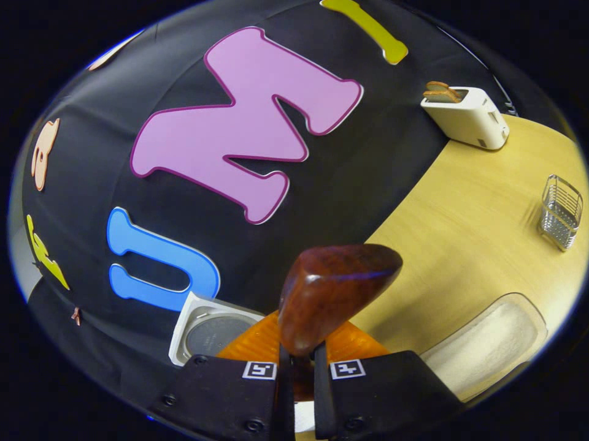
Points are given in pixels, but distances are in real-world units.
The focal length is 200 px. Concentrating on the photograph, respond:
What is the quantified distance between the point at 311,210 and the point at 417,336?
0.382 metres

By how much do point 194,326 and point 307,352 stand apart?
0.340 metres

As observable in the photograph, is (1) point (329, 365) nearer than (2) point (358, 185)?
Yes

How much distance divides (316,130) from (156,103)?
0.922 feet

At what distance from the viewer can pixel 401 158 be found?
1.329ft

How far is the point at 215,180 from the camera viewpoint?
0.972ft

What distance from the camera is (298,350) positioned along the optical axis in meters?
0.080

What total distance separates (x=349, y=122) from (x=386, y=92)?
14.5cm

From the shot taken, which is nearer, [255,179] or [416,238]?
[255,179]

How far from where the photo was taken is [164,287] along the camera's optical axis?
0.367 meters

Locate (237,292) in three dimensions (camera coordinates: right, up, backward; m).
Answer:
(-0.147, -0.207, -0.456)

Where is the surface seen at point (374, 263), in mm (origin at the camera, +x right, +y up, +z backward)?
(26, -16, -60)

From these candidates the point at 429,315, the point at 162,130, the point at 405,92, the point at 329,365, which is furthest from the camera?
the point at 405,92

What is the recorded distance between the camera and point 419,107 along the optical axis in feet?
1.139

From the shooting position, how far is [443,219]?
0.372 metres

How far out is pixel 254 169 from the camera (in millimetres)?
310

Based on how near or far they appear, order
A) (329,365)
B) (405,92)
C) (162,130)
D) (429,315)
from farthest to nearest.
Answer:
(405,92) → (429,315) → (162,130) → (329,365)

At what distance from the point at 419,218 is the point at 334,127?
338 millimetres

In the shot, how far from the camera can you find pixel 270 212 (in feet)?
1.187

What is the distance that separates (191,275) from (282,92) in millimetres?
438

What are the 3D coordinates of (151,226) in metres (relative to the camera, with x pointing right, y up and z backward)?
(-0.266, -0.010, -0.295)

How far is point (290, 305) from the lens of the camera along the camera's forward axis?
0.223ft

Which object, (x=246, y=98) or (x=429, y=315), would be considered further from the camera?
(x=429, y=315)
